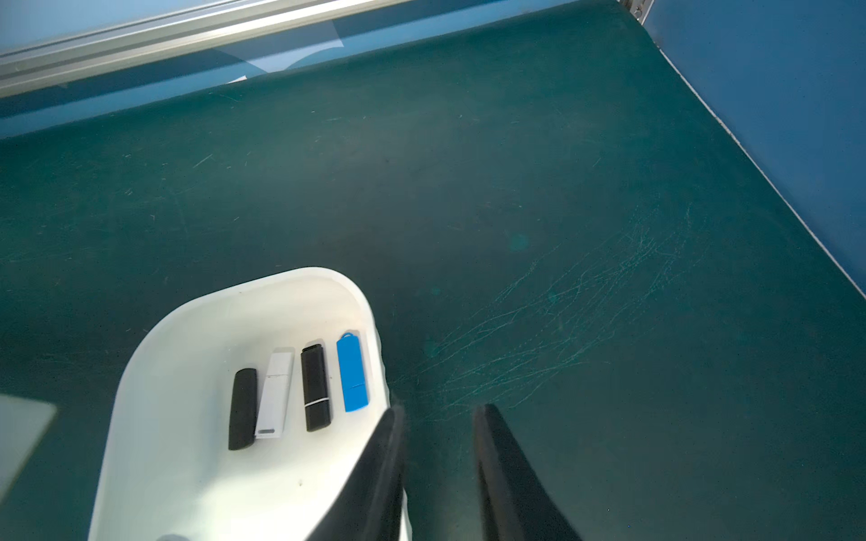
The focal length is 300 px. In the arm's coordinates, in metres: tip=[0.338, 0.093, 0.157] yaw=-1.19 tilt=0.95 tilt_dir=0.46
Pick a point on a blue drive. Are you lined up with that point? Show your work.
Blue drive: pixel (353, 380)
Spot straight below the gripper: (453, 432)
Error right in the picture: about -0.079 m
Error up in the picture: about 0.033 m
Picture right, in the arm's axes = (cos(yaw), sin(yaw)) = (cos(-1.19), sin(-1.19)) = (0.372, -0.928)
Picture up, in the arm's axes = (-sin(yaw), cos(yaw)) = (0.928, 0.372)
Move = error right * picture right + error up * picture up = -0.079 * (0.372, -0.928) + 0.033 * (0.928, 0.372) = (0.001, 0.086) m
New position = tip + move = (0.338, 0.093) + (0.001, 0.086) = (0.339, 0.179) m
Distance to move = sqrt(0.001^2 + 0.086^2) = 0.086 m
Lined up (within 0.02 m)? 0.086 >= 0.02, so no
